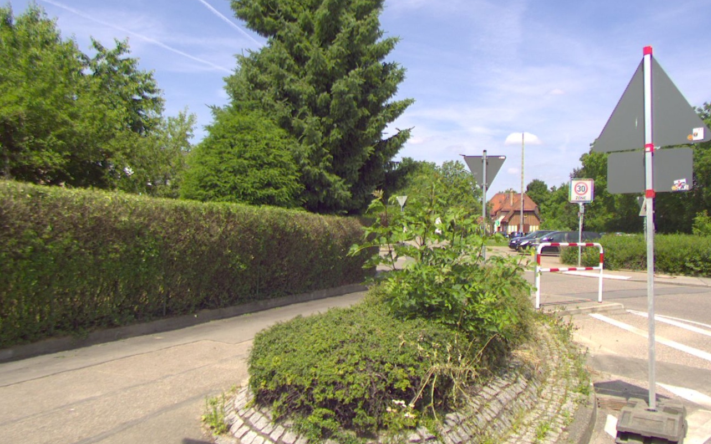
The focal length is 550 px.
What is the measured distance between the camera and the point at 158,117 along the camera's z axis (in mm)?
20896

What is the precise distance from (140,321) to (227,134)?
4464 millimetres

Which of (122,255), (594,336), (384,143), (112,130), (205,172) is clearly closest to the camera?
(122,255)

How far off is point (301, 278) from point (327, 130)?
126 inches

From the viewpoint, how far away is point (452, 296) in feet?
14.1

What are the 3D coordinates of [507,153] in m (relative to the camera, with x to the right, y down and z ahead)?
(3.02, -1.32, 11.25)

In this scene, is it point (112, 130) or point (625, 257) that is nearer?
point (112, 130)

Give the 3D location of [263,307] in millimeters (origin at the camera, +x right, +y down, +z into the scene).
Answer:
(-1518, 1358, 8924)

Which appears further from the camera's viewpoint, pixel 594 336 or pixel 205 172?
pixel 205 172

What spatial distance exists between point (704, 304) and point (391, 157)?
7828 mm

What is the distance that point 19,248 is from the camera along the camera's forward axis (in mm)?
5213

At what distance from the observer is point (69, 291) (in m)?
5.86

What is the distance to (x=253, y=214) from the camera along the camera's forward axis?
862 cm

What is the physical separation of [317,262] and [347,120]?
9.73 feet

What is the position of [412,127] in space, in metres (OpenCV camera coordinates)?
(1.31, -2.13, 12.97)

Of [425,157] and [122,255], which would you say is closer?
[122,255]

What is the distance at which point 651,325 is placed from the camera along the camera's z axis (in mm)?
9680

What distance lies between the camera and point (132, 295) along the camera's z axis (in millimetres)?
6730

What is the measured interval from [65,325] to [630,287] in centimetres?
1519

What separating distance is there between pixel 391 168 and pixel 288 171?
473 centimetres

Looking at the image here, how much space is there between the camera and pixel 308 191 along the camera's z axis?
1129 centimetres

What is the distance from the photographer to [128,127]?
16480 mm

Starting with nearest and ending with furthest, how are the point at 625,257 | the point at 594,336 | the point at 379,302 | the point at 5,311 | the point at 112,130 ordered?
1. the point at 379,302
2. the point at 5,311
3. the point at 594,336
4. the point at 112,130
5. the point at 625,257
